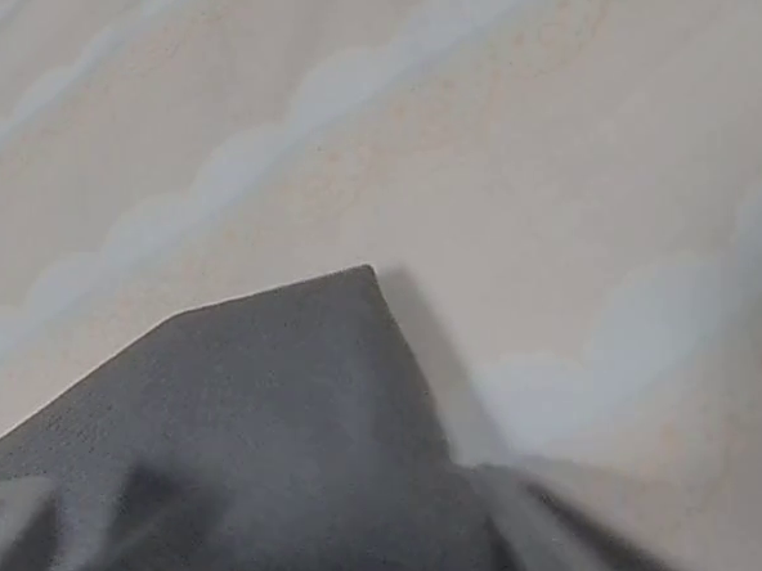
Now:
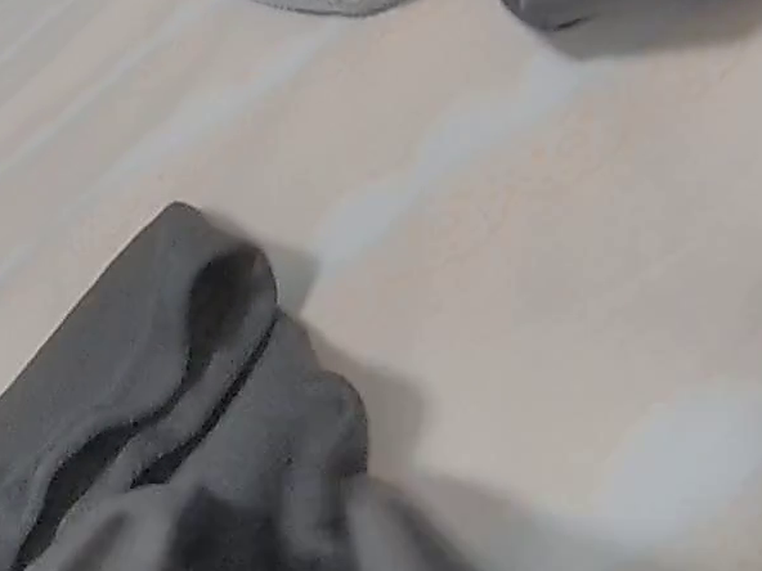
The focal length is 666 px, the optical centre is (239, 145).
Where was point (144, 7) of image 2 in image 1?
out of view
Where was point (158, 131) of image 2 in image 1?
out of view
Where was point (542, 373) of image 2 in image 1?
out of view
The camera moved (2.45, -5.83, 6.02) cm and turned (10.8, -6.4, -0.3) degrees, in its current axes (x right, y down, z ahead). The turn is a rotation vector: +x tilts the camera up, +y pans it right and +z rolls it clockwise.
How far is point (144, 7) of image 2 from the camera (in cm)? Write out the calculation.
In image 1: out of view, so can't triangulate
Depth by eye ≈ 30.7 cm
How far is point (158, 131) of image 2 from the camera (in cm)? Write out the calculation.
In image 1: out of view, so can't triangulate
Depth by eye ≈ 21.7 cm
